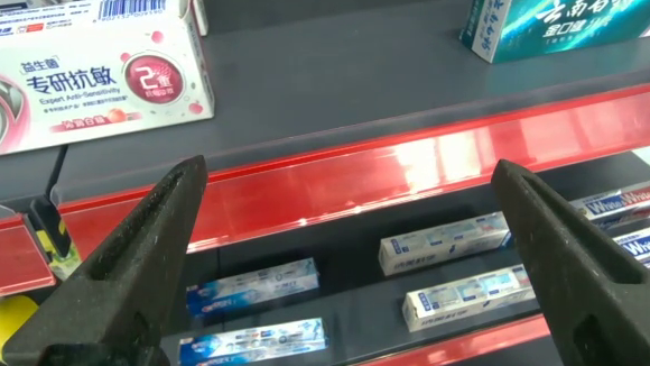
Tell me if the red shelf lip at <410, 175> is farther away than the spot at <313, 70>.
Nope.

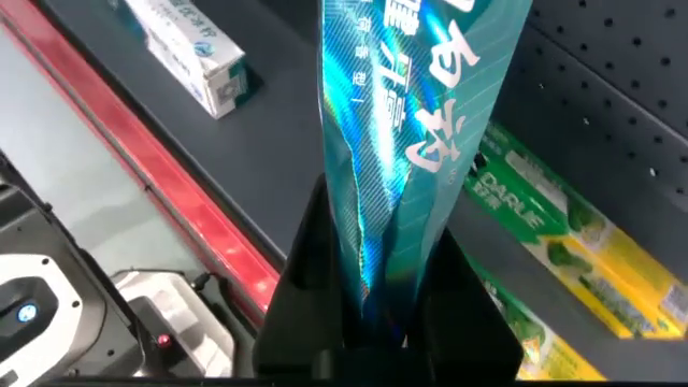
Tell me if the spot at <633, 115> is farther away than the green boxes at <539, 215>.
Yep.

